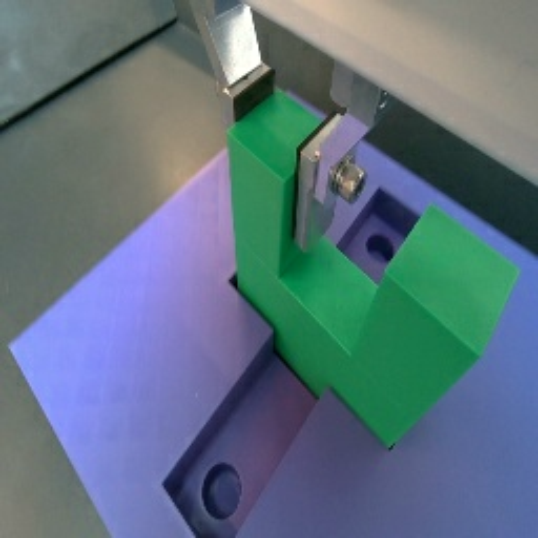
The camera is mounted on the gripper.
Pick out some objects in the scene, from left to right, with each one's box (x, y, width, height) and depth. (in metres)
1. purple plastic board: [11, 153, 260, 385], 0.164 m
2. purple plastic board: [240, 147, 298, 391], 0.143 m

